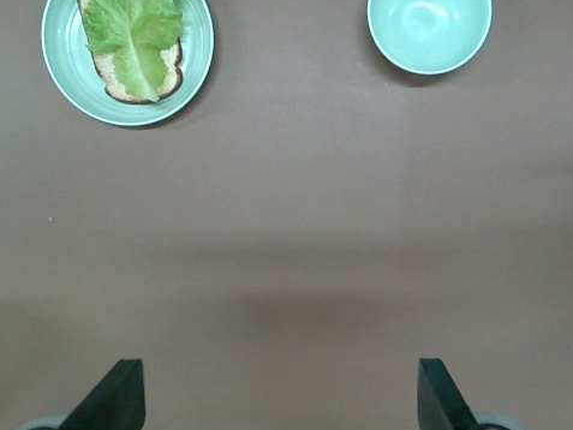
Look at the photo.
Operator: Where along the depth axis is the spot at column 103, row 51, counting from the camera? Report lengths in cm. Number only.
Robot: 53.9
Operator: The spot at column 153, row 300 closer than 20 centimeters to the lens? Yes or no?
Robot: No.
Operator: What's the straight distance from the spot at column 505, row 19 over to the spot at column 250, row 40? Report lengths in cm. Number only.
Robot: 30.6
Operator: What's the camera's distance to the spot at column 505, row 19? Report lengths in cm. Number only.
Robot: 53.0
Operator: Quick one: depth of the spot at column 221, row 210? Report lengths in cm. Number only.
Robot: 58.0
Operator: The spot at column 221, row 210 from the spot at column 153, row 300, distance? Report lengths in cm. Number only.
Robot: 14.5
